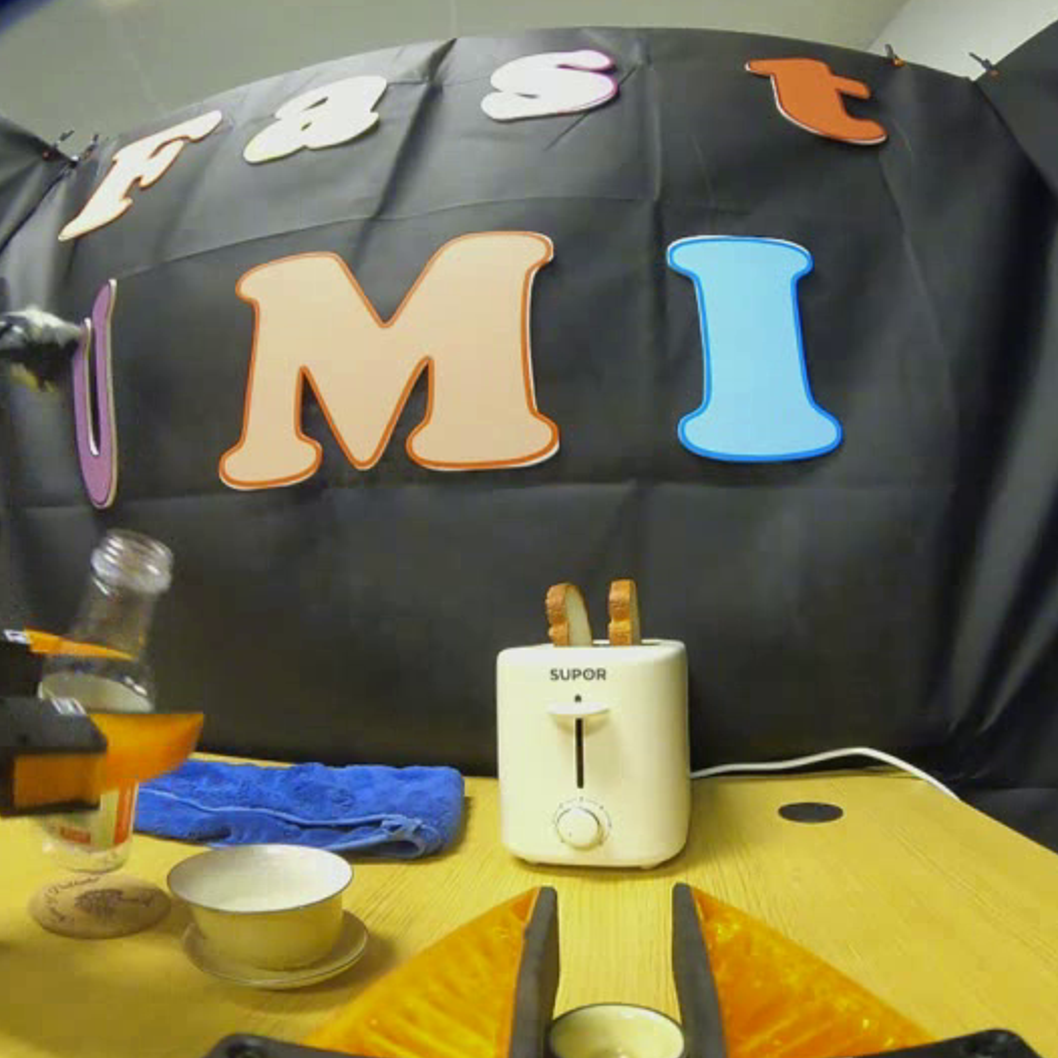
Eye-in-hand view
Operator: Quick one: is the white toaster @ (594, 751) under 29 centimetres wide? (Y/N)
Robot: Y
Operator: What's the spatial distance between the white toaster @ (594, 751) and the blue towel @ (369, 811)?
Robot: ~19.8 centimetres
